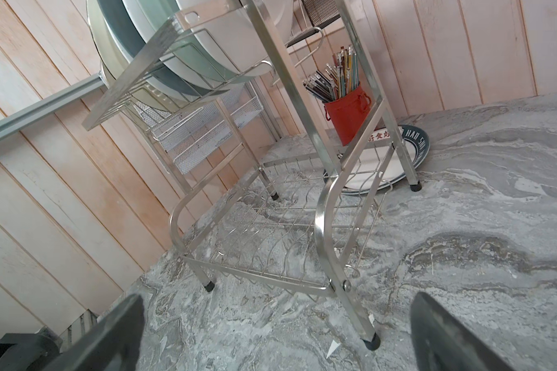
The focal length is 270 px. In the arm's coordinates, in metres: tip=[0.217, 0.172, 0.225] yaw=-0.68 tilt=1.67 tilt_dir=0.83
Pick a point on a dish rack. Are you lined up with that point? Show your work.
Dish rack: pixel (285, 232)
Spot straight below the gripper: below the picture
Gap right in the picture ≈ -0.093 m
Gap up in the picture ≈ 0.362 m
Picture right, in the arm's axes = (cos(yaw), sin(yaw)) = (cos(-0.68), sin(-0.68)) = (0.778, -0.629)
Picture up, in the arm's axes = (-sin(yaw), cos(yaw)) = (0.629, 0.778)
Move = gap right × picture right + gap up × picture up = -0.093 × (0.778, -0.629) + 0.362 × (0.629, 0.778) = (0.155, 0.340) m
Goal = tip + move = (0.217, 0.172) + (0.155, 0.340) = (0.372, 0.512) m
Distance to move = √(0.155² + 0.340²) = 0.374 m
Lined up (within 0.02 m)? 0.374 ≥ 0.02, so no
